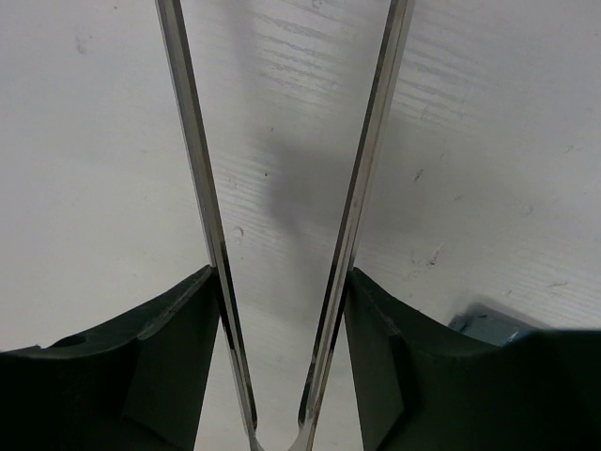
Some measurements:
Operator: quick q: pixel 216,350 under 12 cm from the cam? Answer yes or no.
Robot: No.
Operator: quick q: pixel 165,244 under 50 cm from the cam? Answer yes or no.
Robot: Yes.
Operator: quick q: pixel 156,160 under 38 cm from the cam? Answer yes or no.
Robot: Yes.
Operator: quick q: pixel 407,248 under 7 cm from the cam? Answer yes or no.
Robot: No.
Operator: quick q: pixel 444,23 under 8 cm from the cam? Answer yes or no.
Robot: No.
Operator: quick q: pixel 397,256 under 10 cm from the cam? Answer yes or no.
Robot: No.
